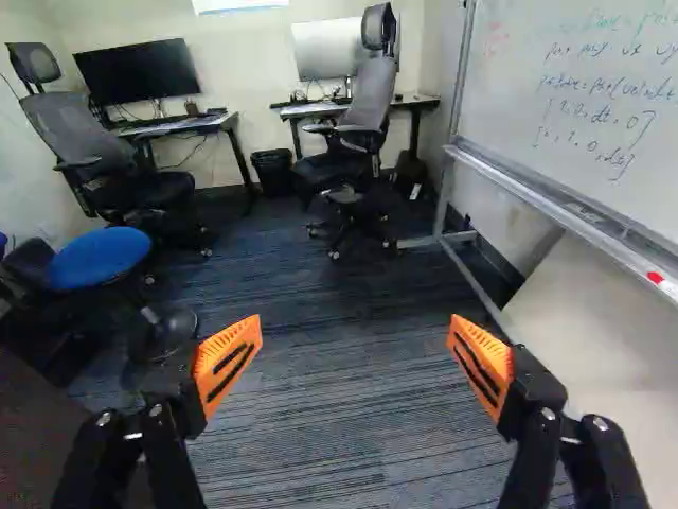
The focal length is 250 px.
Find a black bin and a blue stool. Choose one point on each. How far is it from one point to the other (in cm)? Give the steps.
Black bin: at (271, 164), depth: about 232.8 cm
Blue stool: at (102, 257), depth: about 87.2 cm
Gap in the image plane: about 91.9 cm
Depth gap = 232.8 - 87.2 = 145.6 cm
Distance = sqrt(gap in the image plane^2 + depth gap^2) = sqrt(91.9^2 + 145.6^2) = 172.2 cm
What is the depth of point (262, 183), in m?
2.452
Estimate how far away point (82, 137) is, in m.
1.368
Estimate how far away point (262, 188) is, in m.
2.502
